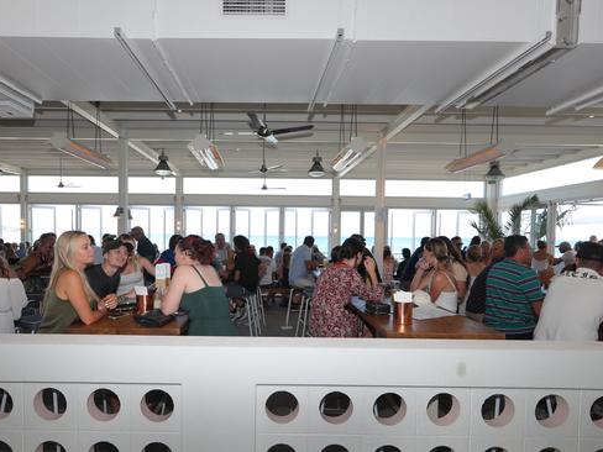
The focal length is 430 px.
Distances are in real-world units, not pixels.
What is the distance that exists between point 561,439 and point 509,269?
2011 mm

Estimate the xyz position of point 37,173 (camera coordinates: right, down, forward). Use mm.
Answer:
(-8966, -1784, 14077)

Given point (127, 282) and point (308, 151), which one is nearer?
point (127, 282)

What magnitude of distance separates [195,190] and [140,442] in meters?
13.7

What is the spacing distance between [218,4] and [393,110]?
5.36 m

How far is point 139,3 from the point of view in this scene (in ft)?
8.80

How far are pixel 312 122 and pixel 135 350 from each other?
24.7 ft

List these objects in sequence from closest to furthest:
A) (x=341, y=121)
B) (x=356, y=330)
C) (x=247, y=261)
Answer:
1. (x=356, y=330)
2. (x=247, y=261)
3. (x=341, y=121)

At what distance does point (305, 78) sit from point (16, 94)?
2550 mm

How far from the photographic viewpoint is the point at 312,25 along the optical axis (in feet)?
9.02

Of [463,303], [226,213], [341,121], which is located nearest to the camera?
[463,303]

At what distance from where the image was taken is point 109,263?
3.51 meters

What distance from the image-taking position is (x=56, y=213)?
14.8 meters

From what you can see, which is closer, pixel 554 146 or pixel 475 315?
pixel 475 315

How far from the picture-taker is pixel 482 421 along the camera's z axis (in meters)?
1.38

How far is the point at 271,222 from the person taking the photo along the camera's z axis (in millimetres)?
15180

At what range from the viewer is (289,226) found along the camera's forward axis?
15.8 meters

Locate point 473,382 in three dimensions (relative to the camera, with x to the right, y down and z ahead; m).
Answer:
(0.53, 0.49, 1.37)

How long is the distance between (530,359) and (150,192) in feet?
47.0

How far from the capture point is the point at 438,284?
3525mm

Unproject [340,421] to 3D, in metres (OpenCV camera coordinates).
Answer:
(0.12, 0.62, 1.37)

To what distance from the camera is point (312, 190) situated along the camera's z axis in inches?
584
